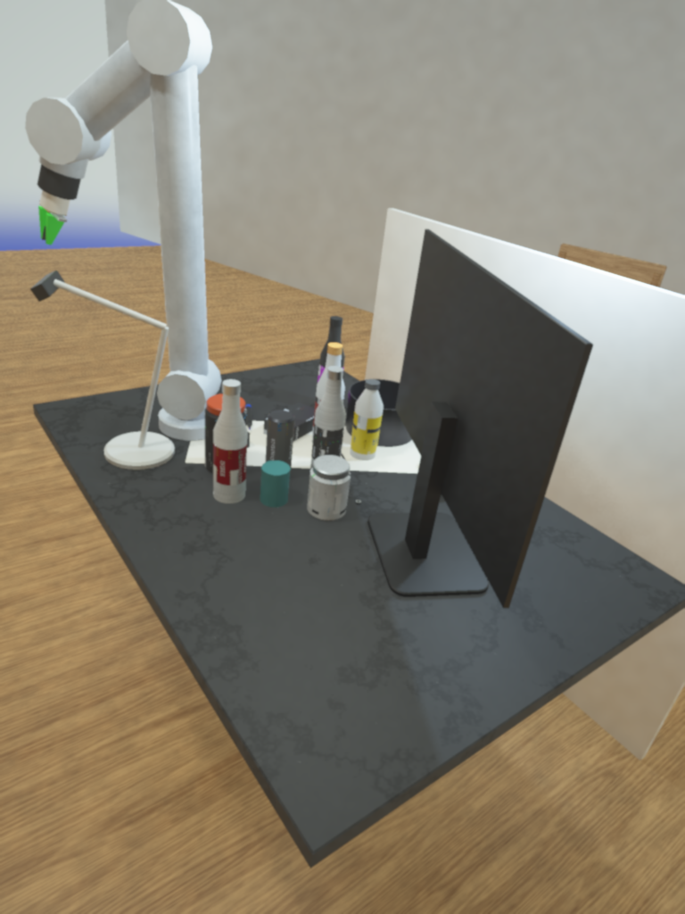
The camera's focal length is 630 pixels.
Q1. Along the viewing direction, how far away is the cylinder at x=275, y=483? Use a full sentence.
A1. From the viewpoint of this photo, the cylinder at x=275, y=483 is 1.1 metres away.

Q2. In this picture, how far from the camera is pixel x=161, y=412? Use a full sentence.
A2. Measured from the camera, pixel x=161, y=412 is 1.4 metres away.

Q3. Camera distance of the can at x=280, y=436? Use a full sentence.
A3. The photo places the can at x=280, y=436 at a depth of 1.2 metres.

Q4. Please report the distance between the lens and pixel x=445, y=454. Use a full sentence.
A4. The range from the camera to pixel x=445, y=454 is 1.0 metres.

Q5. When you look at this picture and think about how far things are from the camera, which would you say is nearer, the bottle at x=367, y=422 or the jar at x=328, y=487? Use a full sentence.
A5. Of the bottle at x=367, y=422 and the jar at x=328, y=487, nearest the camera position is the jar.

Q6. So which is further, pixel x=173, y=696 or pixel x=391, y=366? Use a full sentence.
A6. For pixel x=173, y=696 versus pixel x=391, y=366, the deeper object is pixel x=391, y=366.

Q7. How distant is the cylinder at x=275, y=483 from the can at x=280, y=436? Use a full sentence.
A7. From the can at x=280, y=436 to the cylinder at x=275, y=483 it is 0.1 metres.

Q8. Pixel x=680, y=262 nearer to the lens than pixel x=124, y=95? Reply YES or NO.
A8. NO

